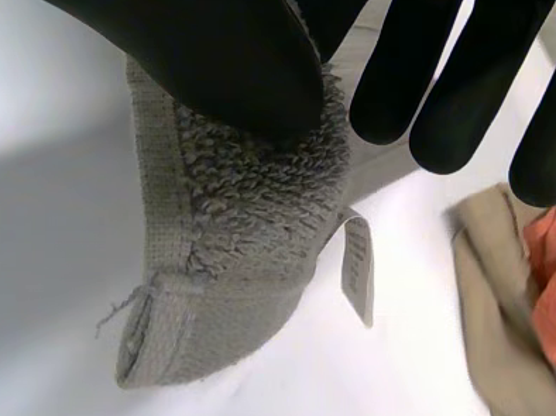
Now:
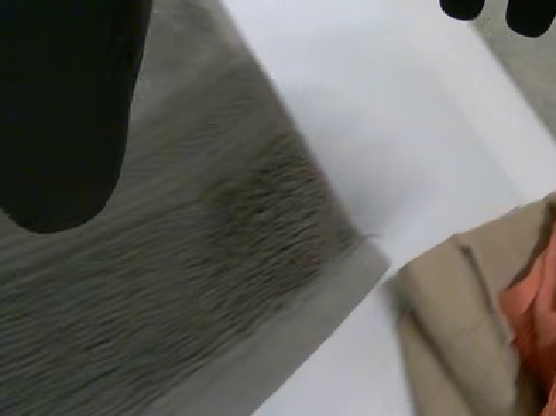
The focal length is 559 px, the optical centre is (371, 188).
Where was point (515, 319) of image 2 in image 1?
[532, 243]
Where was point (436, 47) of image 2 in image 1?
hidden
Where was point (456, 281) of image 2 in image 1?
[497, 213]
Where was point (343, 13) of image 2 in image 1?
hidden
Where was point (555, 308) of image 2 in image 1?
out of view
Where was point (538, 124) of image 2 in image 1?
out of view
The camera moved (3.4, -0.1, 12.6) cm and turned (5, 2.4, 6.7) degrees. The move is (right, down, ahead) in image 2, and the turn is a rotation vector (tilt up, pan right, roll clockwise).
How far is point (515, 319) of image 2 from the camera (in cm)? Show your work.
Match in image 1: (532, 243)
Lens distortion: small
Corrected for the turn = (532, 243) rotated by (-5, -2.4, -6.7) degrees = (517, 274)
Shift in y = 274 - 319 = -45 px
Pixels from centre = 274 - 188 = 86 px
Depth = (focal length * move down - pixels from centre * move ahead) / shift = (559 * (-0.1) - 86 * 12.6) / (-45) = (-55.9 - 1083.6) / (-45) = -1139.5 / (-45) = 25.3 cm
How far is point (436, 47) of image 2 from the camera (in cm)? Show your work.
Match in image 1: hidden, so can't triangulate
Depth ~ 47.8 cm
